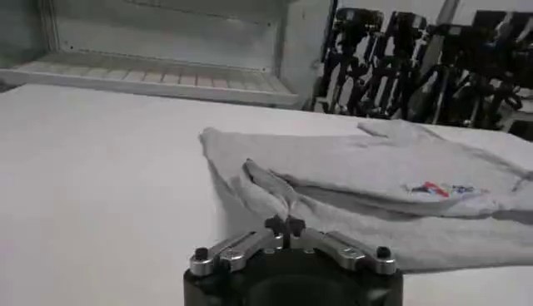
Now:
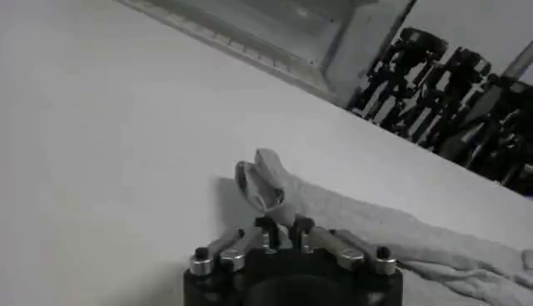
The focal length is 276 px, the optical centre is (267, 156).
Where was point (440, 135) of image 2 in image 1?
[403, 95]
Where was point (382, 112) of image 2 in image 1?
[345, 95]
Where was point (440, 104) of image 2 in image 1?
[394, 68]
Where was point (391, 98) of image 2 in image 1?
[349, 79]
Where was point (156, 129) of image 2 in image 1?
[145, 218]
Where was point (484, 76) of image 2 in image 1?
[423, 30]
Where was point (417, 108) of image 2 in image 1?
[375, 78]
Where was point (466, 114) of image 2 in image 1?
[419, 68]
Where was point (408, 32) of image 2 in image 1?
[343, 13]
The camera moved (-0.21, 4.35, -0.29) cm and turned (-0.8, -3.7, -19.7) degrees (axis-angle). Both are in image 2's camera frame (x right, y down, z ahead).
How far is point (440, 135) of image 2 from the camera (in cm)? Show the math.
In image 1: (403, 95)
Lens distortion: small
With the camera's turn undone = (403, 95) rotated by (0.8, 3.7, 19.7) degrees = (440, 143)
Shift in y = 143 − 135 = 8 px, too small to triangulate
Depth by eye ≈ 134.0 cm
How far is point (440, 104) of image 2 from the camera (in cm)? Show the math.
In image 1: (394, 68)
Lens distortion: small
With the camera's turn undone = (394, 68) rotated by (0.8, 3.7, 19.7) degrees = (441, 114)
Shift in y = 114 − 104 = 10 px
Pixels from centre = 114 − 156 = -42 px
Depth = (focal length × move down − pixels from centre × move ahead) ÷ shift = (276 × 4.35 − (-42) × (-0.29)) ÷ 10 = (1200.6 − 12.18) ÷ 10 = 1188.42 ÷ 10 = 118.8 cm
